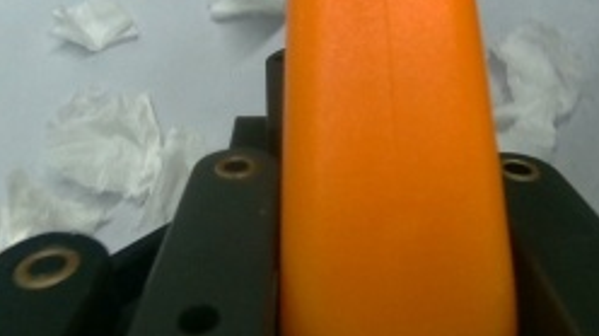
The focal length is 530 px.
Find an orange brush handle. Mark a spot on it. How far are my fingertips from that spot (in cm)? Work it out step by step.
Where the fingertips would meet: pixel (335, 117), depth ≈ 10.8 cm
Orange brush handle: pixel (399, 279), depth ≈ 6.4 cm
Ahead = object depth - fingertip depth = 6.4 - 10.8 = -4.4 cm
Right of the fingertips ≈ 0.6 cm
Down from the fingertips ≈ 2.1 cm
Total distance = √(ahead² + right² + down²) = √((-4.4)² + 0.6² + 2.1²) = 4.9 cm
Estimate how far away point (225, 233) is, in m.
0.069
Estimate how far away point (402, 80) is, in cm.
7.4
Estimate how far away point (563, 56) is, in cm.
25.0
